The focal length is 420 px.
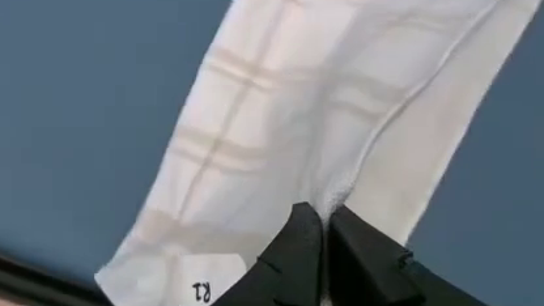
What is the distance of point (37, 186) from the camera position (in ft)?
1.055

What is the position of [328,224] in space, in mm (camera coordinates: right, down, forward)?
(13, 16, 93)

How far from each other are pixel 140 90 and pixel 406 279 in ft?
0.968

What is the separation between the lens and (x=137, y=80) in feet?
1.070

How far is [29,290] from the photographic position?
1.025 ft

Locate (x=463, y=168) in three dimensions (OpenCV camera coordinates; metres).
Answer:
(0.166, 0.013, 0.359)

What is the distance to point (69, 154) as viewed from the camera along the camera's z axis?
0.323 metres

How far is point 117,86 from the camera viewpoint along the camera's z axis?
32.5 cm

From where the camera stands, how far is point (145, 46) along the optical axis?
325 mm

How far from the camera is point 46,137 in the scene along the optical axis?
12.61 inches

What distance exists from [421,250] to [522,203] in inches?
4.03

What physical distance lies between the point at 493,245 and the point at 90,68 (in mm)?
365

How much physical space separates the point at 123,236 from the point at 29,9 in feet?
0.595

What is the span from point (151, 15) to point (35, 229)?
0.604 ft

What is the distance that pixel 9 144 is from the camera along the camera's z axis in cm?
31.8

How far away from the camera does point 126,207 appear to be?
33.0cm

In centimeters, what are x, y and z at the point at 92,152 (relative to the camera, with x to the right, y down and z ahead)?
(-13.6, 0.0, 32.5)

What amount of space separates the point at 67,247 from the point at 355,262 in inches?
12.11
